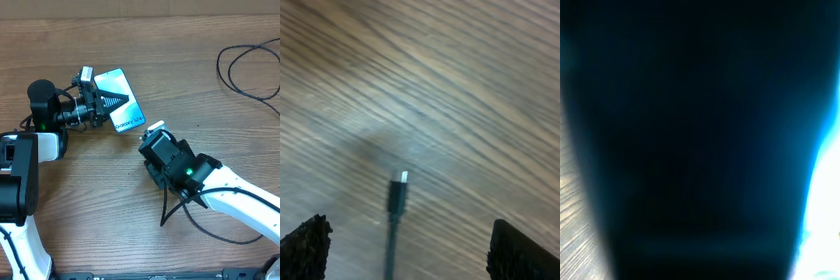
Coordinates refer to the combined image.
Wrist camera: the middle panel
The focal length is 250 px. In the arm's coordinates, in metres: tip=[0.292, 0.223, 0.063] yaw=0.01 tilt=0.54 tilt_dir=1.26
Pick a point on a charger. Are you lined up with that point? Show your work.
Charger: pixel (393, 206)
Where the gripper would land: (393, 200)
Error right in the image ≈ 0.000 m
Error up in the image ≈ -0.004 m
Image right, in the arm's axes = (cos(yaw), sin(yaw)) = (cos(0.01), sin(0.01)) = (1.000, 0.010)
Image up, in the arm's axes = (-sin(yaw), cos(yaw)) = (-0.010, 1.000)
Move = error right * image right + error up * image up = 0.000 * (1.000, 0.010) + (-0.004) * (-0.010, 1.000) = (0.000, -0.004) m
Goal = tip + move = (0.292, 0.223) + (0.000, -0.004) = (0.292, 0.219) m
Distance to move = sqrt(0.000^2 + (-0.004)^2) = 0.004 m
Lined up (within 0.02 m)? 0.004 < 0.02, so yes
